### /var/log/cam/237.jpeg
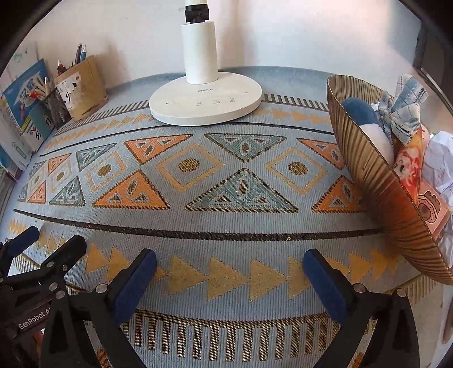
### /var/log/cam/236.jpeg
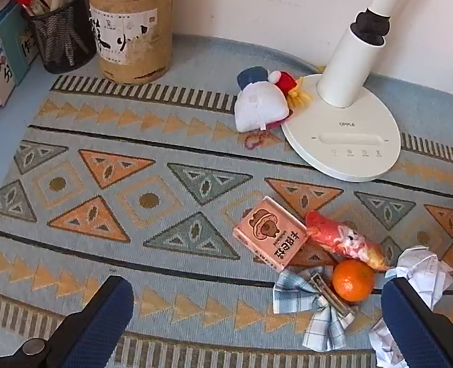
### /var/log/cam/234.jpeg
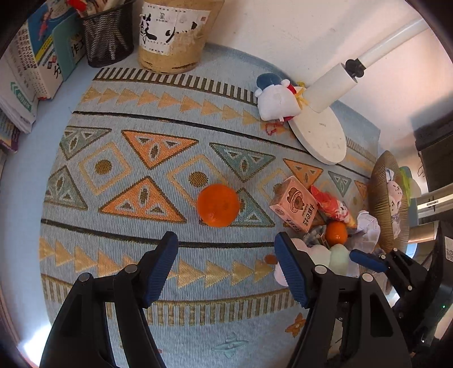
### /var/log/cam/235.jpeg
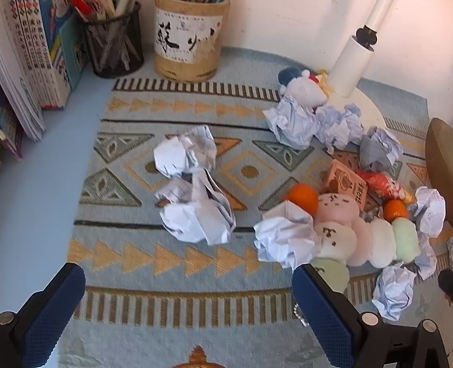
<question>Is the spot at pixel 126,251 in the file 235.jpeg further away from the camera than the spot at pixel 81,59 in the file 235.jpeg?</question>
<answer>no</answer>
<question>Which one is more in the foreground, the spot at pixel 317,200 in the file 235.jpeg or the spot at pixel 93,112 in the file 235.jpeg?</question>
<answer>the spot at pixel 317,200 in the file 235.jpeg</answer>
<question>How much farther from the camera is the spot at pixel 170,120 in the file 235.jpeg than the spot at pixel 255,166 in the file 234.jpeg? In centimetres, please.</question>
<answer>7.9 cm</answer>
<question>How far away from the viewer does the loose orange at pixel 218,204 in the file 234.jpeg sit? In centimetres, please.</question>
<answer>roughly 14.2 cm</answer>
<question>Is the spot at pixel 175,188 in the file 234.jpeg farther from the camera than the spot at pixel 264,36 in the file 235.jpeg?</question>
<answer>no</answer>
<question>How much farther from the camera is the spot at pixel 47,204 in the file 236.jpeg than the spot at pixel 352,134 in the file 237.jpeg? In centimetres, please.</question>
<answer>20.6 cm</answer>
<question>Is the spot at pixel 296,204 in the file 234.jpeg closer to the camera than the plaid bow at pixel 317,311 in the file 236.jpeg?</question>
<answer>yes</answer>
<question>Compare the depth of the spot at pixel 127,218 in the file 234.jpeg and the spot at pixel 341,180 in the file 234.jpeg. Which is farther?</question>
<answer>the spot at pixel 341,180 in the file 234.jpeg</answer>
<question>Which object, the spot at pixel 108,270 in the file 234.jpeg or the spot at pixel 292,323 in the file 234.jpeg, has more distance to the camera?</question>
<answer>the spot at pixel 292,323 in the file 234.jpeg</answer>
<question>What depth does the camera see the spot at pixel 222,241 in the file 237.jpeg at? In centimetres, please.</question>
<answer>roughly 11.7 cm</answer>
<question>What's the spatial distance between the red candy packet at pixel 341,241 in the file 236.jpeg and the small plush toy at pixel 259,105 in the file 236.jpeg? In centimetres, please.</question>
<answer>roughly 16.1 cm</answer>
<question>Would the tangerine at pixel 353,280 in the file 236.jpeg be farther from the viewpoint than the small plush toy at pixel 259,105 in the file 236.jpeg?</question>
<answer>no</answer>
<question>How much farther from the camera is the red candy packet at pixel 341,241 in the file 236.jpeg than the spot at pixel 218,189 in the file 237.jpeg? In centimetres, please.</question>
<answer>12.7 cm</answer>
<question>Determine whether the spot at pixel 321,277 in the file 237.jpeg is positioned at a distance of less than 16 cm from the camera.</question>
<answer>yes</answer>
